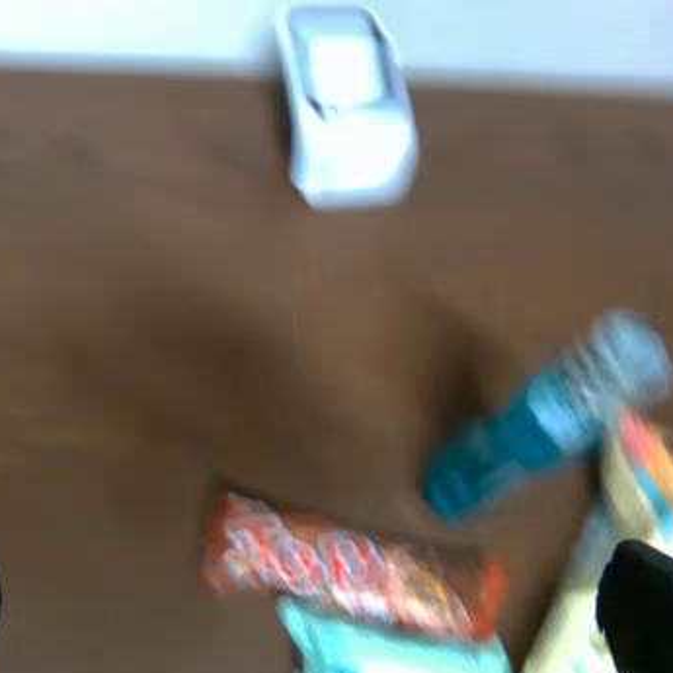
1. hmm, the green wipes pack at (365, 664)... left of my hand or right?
right
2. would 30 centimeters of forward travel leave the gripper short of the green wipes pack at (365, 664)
no
